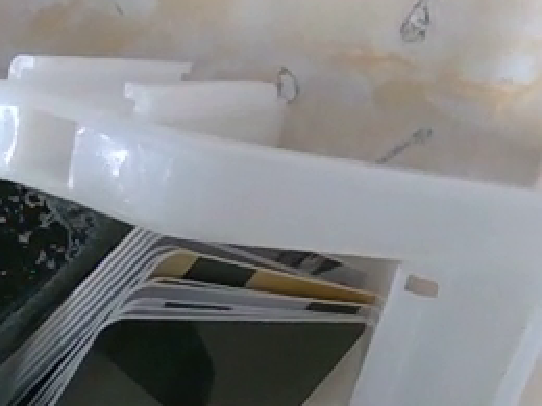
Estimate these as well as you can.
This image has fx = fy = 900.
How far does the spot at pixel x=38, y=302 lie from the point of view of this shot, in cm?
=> Looks like 13 cm.
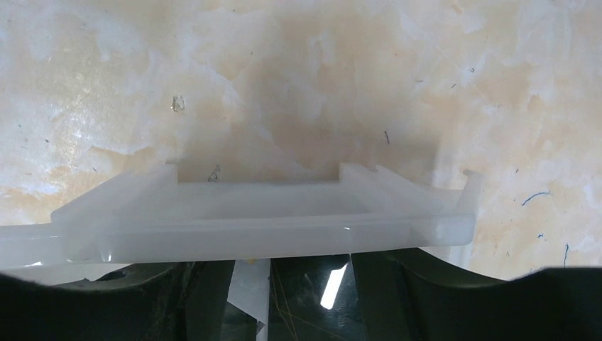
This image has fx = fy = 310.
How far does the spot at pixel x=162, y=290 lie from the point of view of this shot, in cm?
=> Looks like 7 cm.
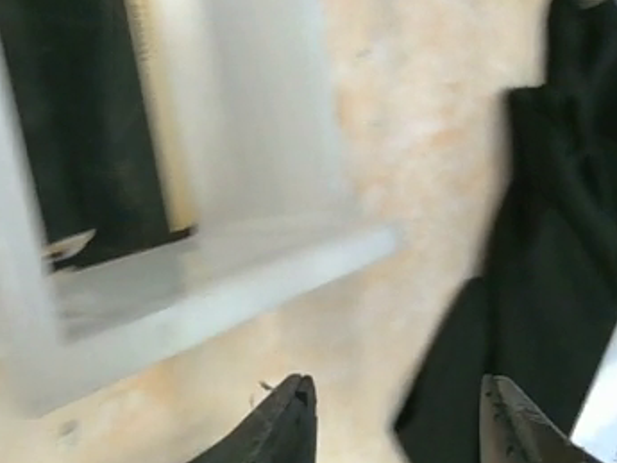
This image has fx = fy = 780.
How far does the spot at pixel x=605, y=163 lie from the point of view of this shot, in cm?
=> Looks like 59 cm.
